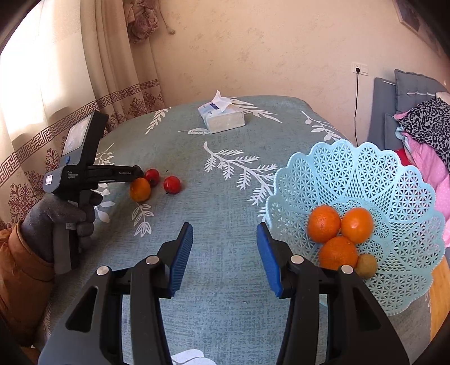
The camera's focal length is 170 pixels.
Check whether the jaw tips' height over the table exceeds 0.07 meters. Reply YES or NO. NO
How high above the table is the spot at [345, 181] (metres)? Relative to the table, the height of the spot at [345, 181] is 0.019 meters.
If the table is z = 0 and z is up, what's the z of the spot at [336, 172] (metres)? Relative to the table, the height of the spot at [336, 172] is 0.026 meters.
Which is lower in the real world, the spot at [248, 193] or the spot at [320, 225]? Of the spot at [248, 193] and the spot at [320, 225], the spot at [248, 193] is lower.
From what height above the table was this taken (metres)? The lens's height over the table is 0.167 meters.
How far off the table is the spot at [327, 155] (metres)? Relative to the table, the height of the spot at [327, 155] is 0.045 meters.
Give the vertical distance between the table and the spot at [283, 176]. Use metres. Relative to the table, the height of the spot at [283, 176] is 0.046 meters.
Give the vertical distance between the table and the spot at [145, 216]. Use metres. Measured up from the table, the spot at [145, 216] is at 0.000 meters.
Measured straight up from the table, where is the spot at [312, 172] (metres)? The spot at [312, 172] is 0.031 meters above the table.
